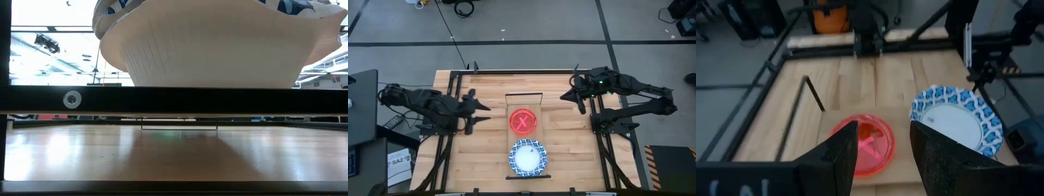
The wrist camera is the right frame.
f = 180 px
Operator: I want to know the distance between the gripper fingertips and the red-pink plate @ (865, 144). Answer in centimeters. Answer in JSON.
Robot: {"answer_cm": 31.9}
